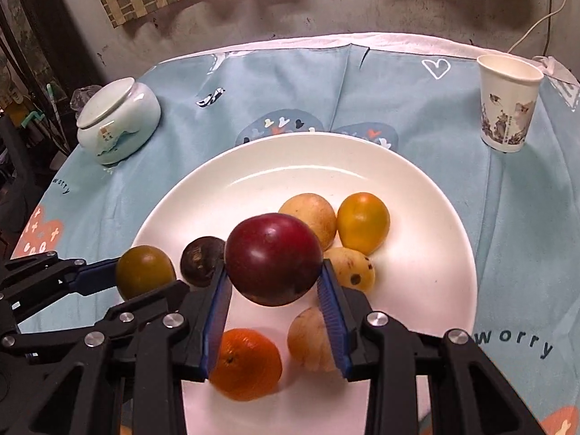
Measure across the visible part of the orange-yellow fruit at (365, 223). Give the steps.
Real size ≈ 3.7 cm
Edges: (337, 212), (388, 232)
Size in the image = √((388 − 337)² + (232 − 212)²) = 55 px
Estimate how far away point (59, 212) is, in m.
0.323
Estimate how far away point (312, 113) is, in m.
0.299
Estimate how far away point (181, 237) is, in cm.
23.1
